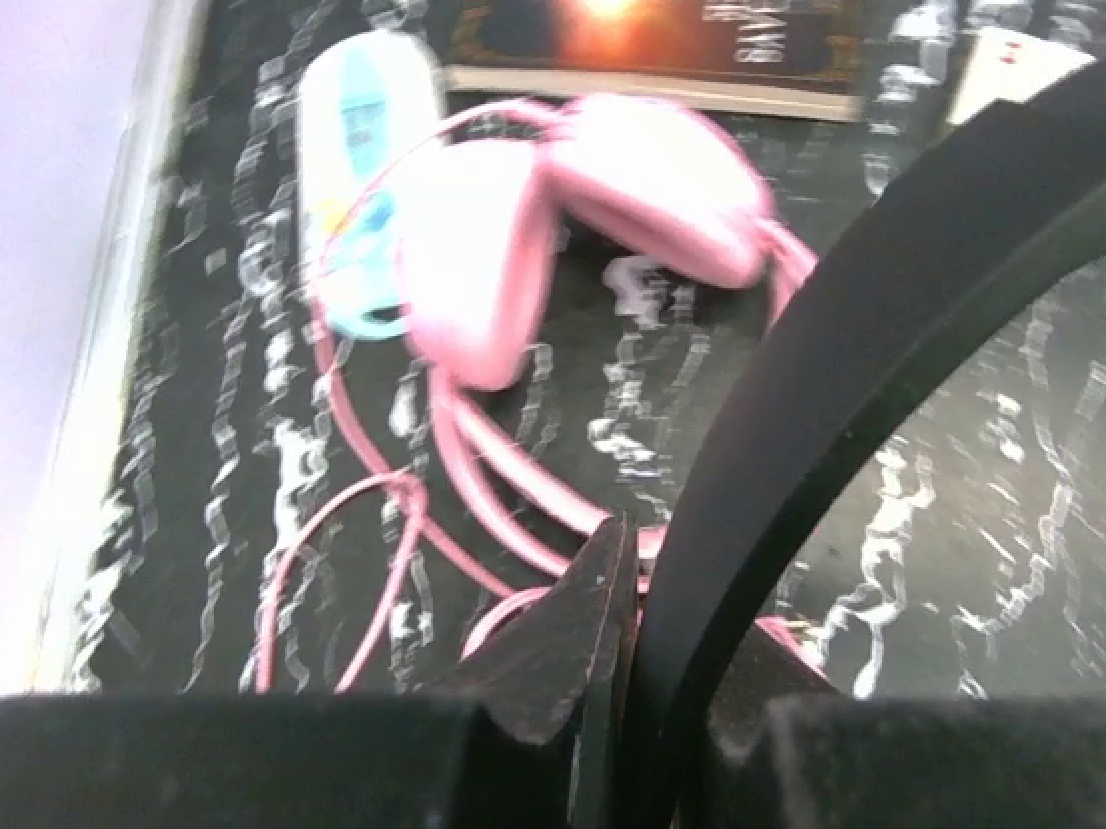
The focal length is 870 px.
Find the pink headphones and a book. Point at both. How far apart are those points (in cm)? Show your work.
Pink headphones: at (629, 164), depth ≈ 33.6 cm
Book: at (707, 28), depth ≈ 43.6 cm
Offset across the image ≈ 10.7 cm
Depth offset = 43.6 − 33.6 = 10.0 cm
Straight-line distance = √(offset across the image² + depth offset²) = √(10.7² + 10.0²) = 14.6 cm
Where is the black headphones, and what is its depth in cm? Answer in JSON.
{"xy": [1043, 178], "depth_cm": 6.4}
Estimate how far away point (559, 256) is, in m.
0.434
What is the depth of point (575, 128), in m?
0.342
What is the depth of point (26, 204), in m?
0.442
